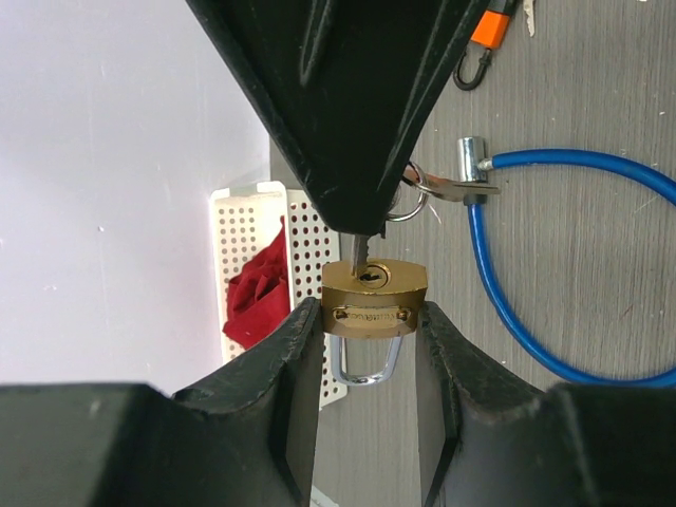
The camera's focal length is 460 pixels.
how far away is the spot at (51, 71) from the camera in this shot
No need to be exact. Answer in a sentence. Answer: The camera sees the spot at (51, 71) at a depth of 56 cm.
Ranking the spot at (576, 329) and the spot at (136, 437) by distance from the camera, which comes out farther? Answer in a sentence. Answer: Comparing how far the spot at (576, 329) and the spot at (136, 437) are from the camera, the farther is the spot at (576, 329).
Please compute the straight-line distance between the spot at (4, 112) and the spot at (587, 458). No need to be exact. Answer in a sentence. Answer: The distance of the spot at (4, 112) from the spot at (587, 458) is about 66 cm.
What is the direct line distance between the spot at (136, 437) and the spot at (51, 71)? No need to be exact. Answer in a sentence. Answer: A straight line from the spot at (136, 437) to the spot at (51, 71) would be 65 cm long.
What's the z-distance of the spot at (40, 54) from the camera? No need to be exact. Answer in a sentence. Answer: From the lens, the spot at (40, 54) is about 55 cm away.
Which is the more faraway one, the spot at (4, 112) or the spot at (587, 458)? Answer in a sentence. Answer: Between the spot at (4, 112) and the spot at (587, 458), the one lying at greater depth is the spot at (4, 112).
